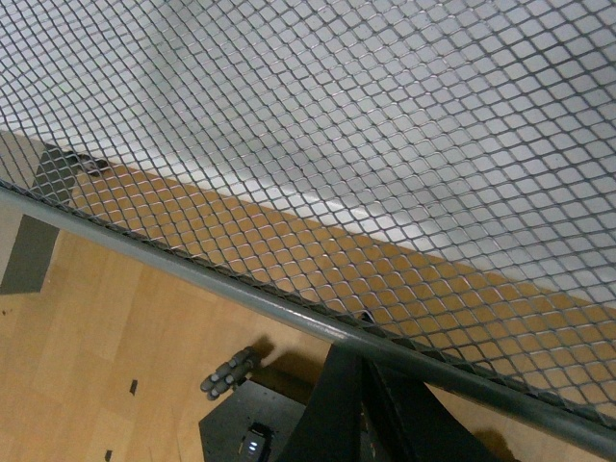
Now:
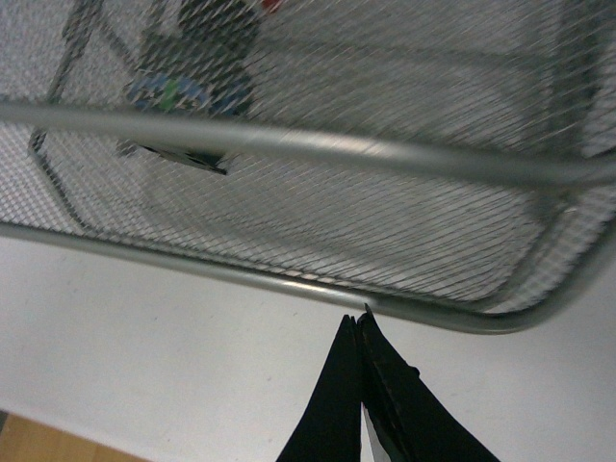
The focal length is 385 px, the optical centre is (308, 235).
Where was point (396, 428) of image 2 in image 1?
on the gripper
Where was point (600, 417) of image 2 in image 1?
out of view
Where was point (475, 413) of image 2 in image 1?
out of view
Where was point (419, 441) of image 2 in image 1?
on the gripper
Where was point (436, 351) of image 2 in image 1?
out of view
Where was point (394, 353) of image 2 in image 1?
on the gripper
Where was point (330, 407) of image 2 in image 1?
on the gripper
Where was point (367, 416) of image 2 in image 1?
on the gripper
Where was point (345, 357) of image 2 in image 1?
on the gripper
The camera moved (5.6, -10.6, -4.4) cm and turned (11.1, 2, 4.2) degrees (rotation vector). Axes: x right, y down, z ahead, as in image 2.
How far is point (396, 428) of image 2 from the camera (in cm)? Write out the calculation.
Match in image 1: it moves with the camera, so can't triangulate
Depth by eye ~ 6.6 cm
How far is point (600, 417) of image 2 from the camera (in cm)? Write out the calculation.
Match in image 1: out of view, so can't triangulate
Depth by eye ~ 17.7 cm
